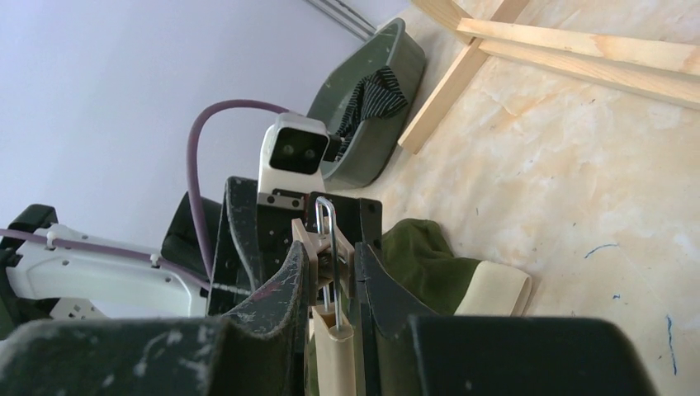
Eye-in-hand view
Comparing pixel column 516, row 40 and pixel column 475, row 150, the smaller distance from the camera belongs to pixel column 516, row 40.
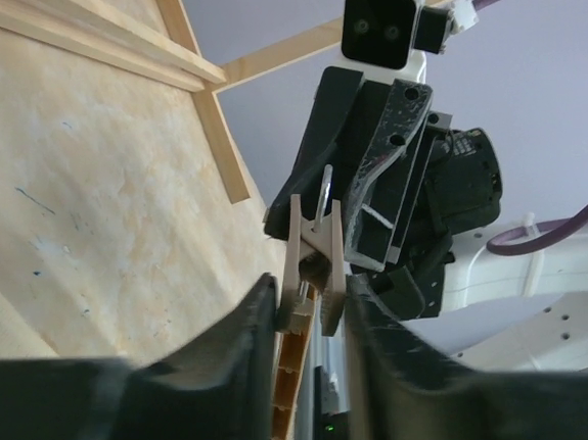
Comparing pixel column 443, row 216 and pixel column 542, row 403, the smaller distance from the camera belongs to pixel column 542, row 403.
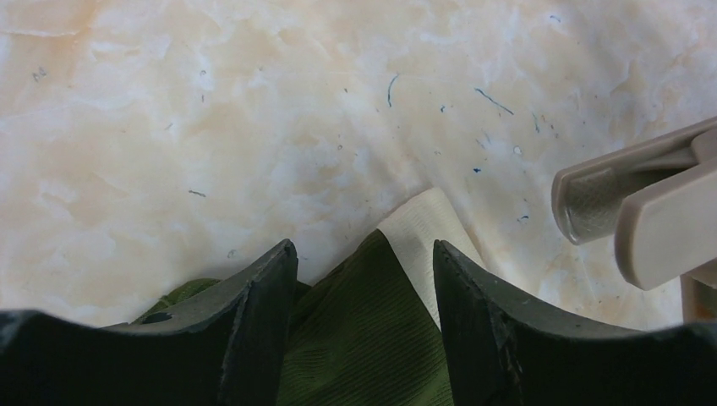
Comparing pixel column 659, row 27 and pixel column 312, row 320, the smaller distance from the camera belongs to pixel column 312, row 320.
